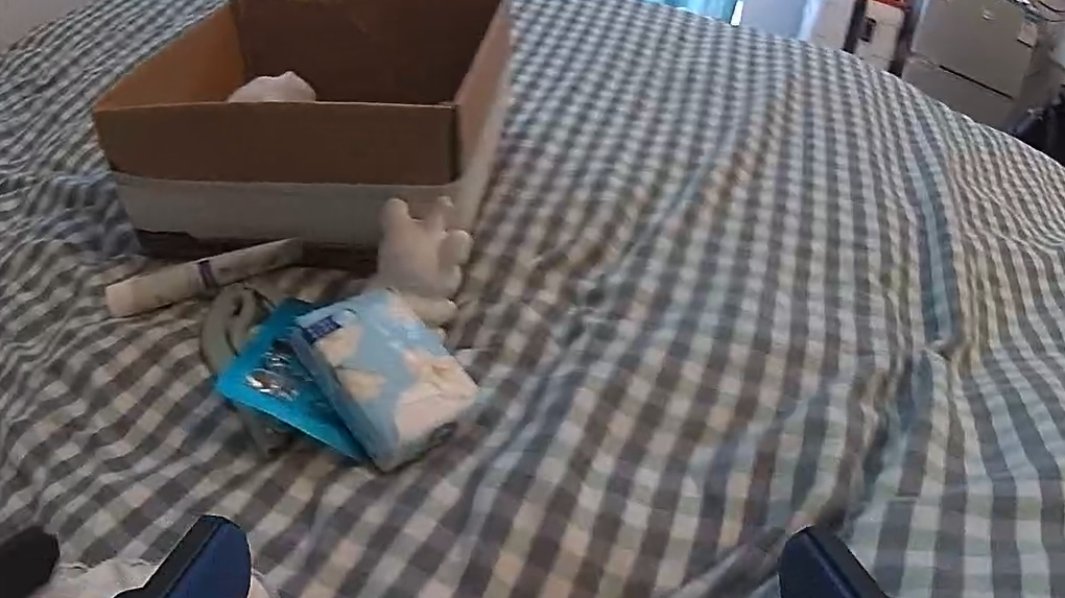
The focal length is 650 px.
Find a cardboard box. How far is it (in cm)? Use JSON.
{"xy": [404, 74], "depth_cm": 44.7}
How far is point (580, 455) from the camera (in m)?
0.242
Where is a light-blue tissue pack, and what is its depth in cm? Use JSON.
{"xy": [381, 366], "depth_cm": 25.2}
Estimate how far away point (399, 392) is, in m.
0.247
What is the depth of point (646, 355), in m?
0.286
